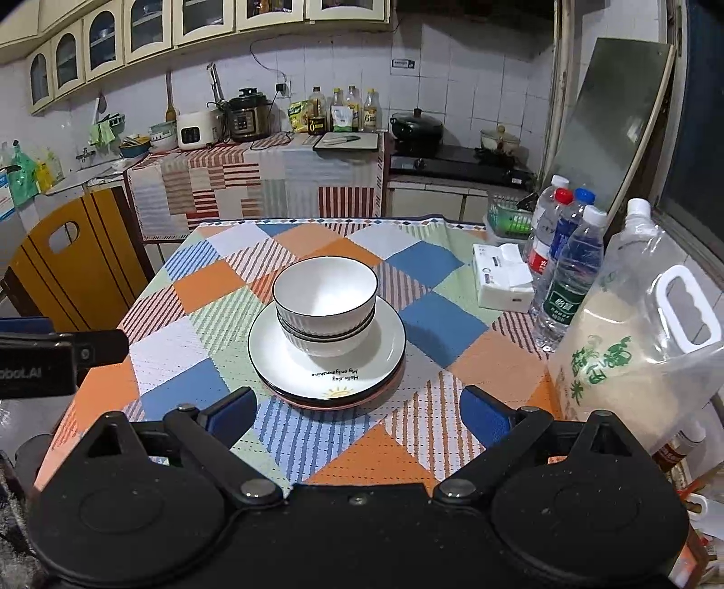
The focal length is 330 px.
Q1. Camera distance of the patchwork table @ (190, 390)?
[A] 285 mm [B] 419 mm [C] 194 mm
A1. B

Q2. Camera distance of the point at (319, 189)?
[A] 2083 mm [B] 3006 mm [C] 1444 mm [D] 1000 mm
A2. C

Q3. Camera distance of the point at (227, 53)?
[A] 1322 mm [B] 754 mm
A3. A

Q4. Camera distance of the point at (215, 373)?
[A] 444 mm [B] 220 mm
A4. A

